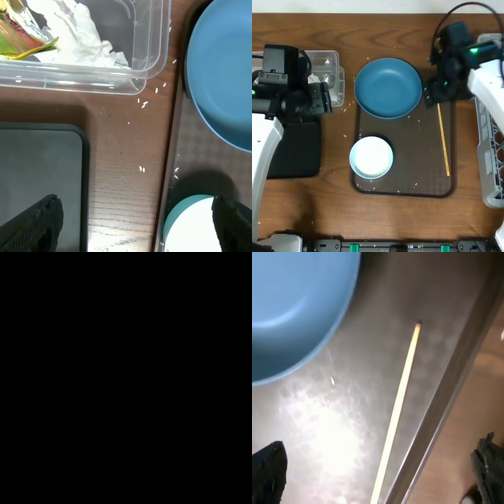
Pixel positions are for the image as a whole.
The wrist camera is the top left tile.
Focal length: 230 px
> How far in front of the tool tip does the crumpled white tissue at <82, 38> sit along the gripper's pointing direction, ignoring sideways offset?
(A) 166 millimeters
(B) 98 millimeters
(A) 166 millimeters
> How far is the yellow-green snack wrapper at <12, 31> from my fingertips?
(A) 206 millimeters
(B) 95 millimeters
(A) 206 millimeters
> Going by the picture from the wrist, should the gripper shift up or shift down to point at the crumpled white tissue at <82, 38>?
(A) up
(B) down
(A) up
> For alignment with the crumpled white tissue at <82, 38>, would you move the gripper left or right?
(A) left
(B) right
(A) left
